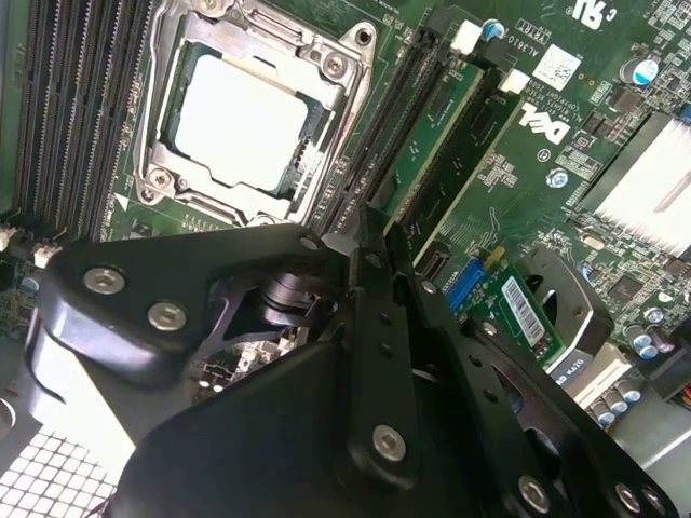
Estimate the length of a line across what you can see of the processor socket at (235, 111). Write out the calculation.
True span: about 7.8 cm
Edge pixels: (147, 97), (349, 130)
Span in pixels = sqrt((349 - 147)^2 + (130 - 97)^2) = 205 px
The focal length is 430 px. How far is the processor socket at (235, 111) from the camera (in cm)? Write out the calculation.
Depth = focal length * true span / span in pixels = 430 * 7.8 / 205 = 16.4 cm
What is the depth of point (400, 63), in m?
0.153
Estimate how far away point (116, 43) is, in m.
0.153
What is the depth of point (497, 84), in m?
0.143
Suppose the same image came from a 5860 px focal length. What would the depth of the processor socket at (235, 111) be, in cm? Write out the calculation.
Depth = focal length * true span / span in pixels = 5860 * 7.8 / 205 = 223.0 cm
